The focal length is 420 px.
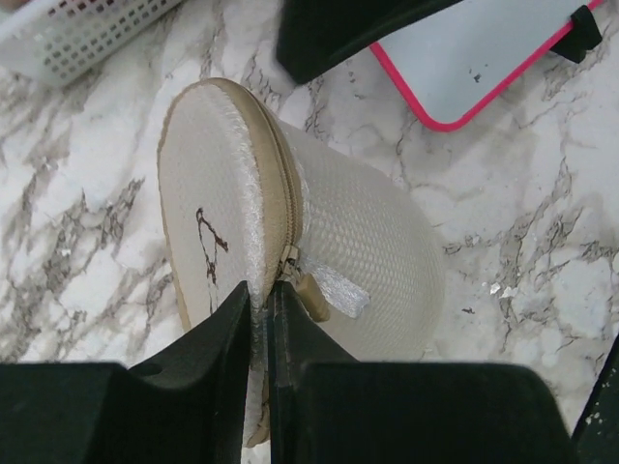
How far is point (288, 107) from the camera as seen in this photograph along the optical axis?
0.366 meters

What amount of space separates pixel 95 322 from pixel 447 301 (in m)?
0.276

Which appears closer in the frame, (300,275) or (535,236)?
(300,275)

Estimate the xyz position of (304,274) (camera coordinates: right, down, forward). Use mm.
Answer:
(-2, 14, 142)

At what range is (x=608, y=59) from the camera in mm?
356

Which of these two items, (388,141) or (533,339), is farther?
(388,141)

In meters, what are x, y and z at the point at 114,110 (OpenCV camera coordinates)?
(-0.182, -0.113, 0.379)

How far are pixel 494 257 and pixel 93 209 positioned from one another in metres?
0.331

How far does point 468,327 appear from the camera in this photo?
0.309m

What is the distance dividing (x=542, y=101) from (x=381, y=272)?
0.827ft

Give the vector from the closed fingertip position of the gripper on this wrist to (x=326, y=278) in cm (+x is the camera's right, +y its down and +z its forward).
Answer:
(2.3, -0.3, 0.7)

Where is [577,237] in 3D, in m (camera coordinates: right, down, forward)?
(0.198, 0.004, 0.321)

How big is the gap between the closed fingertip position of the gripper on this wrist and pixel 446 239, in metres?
0.216

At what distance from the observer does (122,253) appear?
0.341m

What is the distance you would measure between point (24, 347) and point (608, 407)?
1.432 feet

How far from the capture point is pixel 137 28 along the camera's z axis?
1.267 ft

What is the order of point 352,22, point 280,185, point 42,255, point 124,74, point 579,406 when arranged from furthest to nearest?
point 124,74, point 42,255, point 579,406, point 280,185, point 352,22

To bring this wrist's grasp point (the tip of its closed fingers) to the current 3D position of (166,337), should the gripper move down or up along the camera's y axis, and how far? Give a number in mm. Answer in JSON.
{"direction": "down", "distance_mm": 63}

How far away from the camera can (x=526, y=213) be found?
1.077 feet

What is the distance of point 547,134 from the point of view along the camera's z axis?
343mm

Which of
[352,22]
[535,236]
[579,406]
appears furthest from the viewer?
[535,236]

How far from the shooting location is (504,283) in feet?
1.035

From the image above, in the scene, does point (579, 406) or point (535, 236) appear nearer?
point (579, 406)

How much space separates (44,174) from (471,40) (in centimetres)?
37.1

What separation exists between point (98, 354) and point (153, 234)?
10.5 cm

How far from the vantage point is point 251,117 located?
142mm

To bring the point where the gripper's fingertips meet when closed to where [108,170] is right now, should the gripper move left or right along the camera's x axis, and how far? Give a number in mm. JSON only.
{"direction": "left", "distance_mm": 162}
